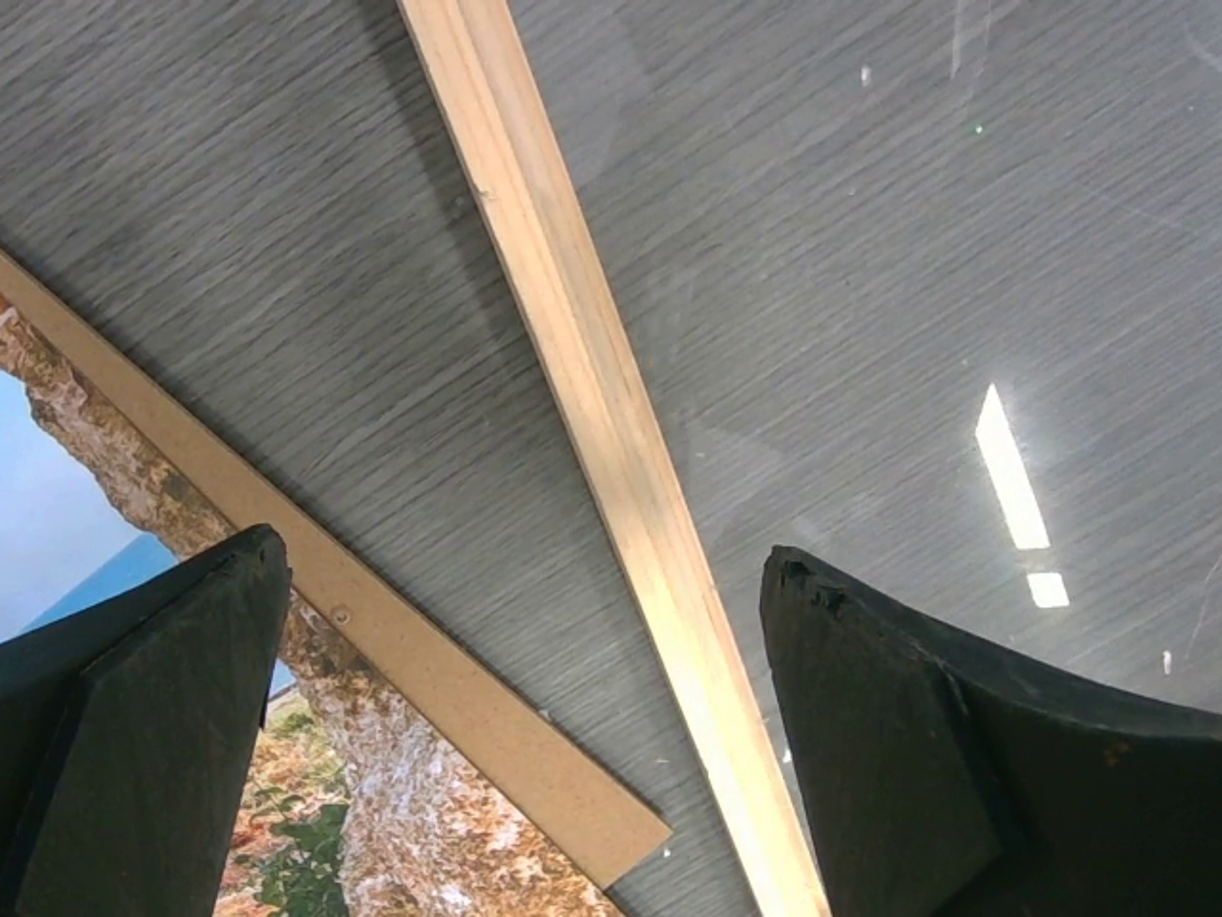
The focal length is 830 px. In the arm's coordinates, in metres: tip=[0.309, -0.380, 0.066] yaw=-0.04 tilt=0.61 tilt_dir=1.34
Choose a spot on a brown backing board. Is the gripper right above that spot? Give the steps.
Brown backing board: at (598, 822)
Where the gripper would land: (497, 477)
Error right in the picture ~ 0.026 m
Error up in the picture ~ -0.102 m
Picture right, in the arm's axes = (cos(yaw), sin(yaw)) = (cos(-0.04), sin(-0.04)) = (0.999, -0.040)
Picture up, in the arm's axes = (-sin(yaw), cos(yaw)) = (0.040, 0.999)
Move = error right * picture right + error up * picture up = 0.026 * (0.999, -0.040) + (-0.102) * (0.040, 0.999) = (0.022, -0.103) m
Goal = tip + move = (0.309, -0.380) + (0.022, -0.103) = (0.331, -0.483) m
Length of the move = sqrt(0.022**2 + (-0.103)**2) = 0.105 m
Lined up (within 0.02 m)? 0.105 >= 0.02, so no
